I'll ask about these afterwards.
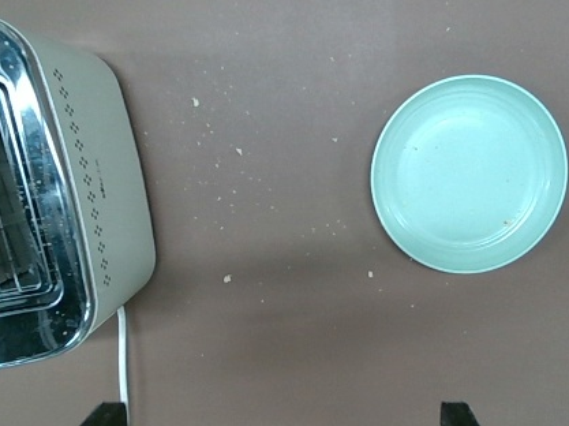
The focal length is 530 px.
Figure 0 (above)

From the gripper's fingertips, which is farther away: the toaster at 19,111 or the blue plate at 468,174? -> The blue plate.
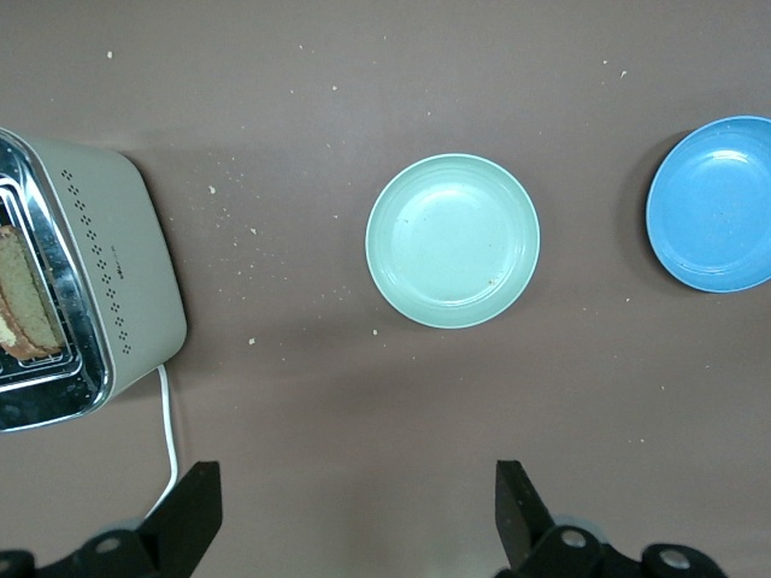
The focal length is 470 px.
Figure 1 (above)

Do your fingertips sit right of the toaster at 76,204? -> Yep.
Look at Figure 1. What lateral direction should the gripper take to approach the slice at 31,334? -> Left.
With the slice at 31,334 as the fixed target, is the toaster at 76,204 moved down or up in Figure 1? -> Down.
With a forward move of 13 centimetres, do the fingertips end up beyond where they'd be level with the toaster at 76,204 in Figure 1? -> Nope.
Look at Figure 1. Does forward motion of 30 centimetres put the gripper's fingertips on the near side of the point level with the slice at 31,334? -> Nope.
